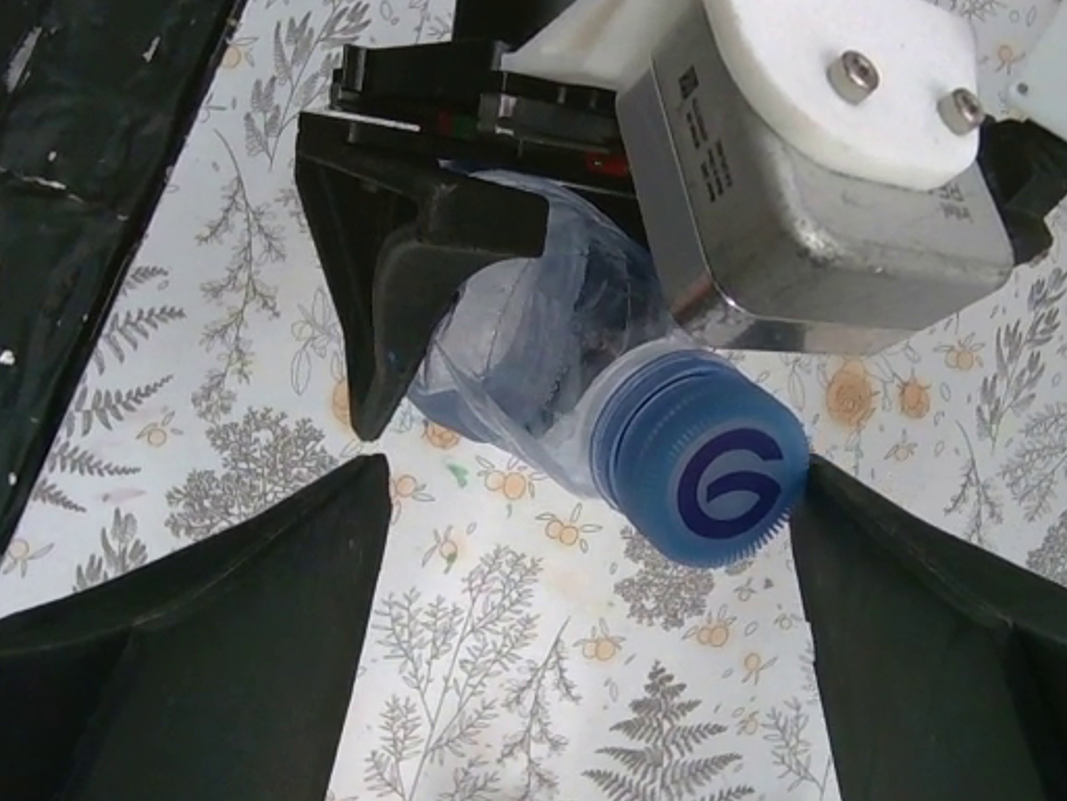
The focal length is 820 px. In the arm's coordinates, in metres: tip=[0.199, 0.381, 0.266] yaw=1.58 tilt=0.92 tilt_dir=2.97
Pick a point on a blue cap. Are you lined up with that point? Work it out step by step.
Blue cap: pixel (701, 458)
Going straight down, the gripper lands at: (585, 474)
Offset right in the image ≈ 0.012 m
Offset up in the image ≈ 0.005 m
Image right, in the arm's axes = (cos(yaw), sin(yaw)) = (cos(1.58), sin(1.58)) = (-0.009, 1.000)
Image up, in the arm's axes = (-sin(yaw), cos(yaw)) = (-1.000, -0.009)
Move = offset right * image right + offset up * image up = 0.012 * (-0.009, 1.000) + 0.005 * (-1.000, -0.009) = (-0.005, 0.012) m
New position = tip + move = (0.199, 0.381) + (-0.005, 0.012) = (0.194, 0.393) m
Distance to move = sqrt((-0.005)^2 + 0.012^2) = 0.013 m
Lined up (within 0.02 m)? 0.013 < 0.02, so yes
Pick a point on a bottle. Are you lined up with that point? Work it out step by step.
Bottle: pixel (562, 365)
Going straight down, the gripper lands at: (585, 474)
Offset right in the image ≈ -0.004 m
Offset up in the image ≈ 0.020 m
Image right, in the arm's axes = (cos(yaw), sin(yaw)) = (cos(1.58), sin(1.58)) = (-0.009, 1.000)
Image up, in the arm's axes = (-sin(yaw), cos(yaw)) = (-1.000, -0.009)
Move = offset right * image right + offset up * image up = -0.004 * (-0.009, 1.000) + 0.020 * (-1.000, -0.009) = (-0.020, -0.004) m
New position = tip + move = (0.199, 0.381) + (-0.020, -0.004) = (0.179, 0.377) m
Distance to move = sqrt((-0.020)^2 + (-0.004)^2) = 0.02040 m
Lined up (within 0.02 m)? 0.02040 >= 0.02, so no
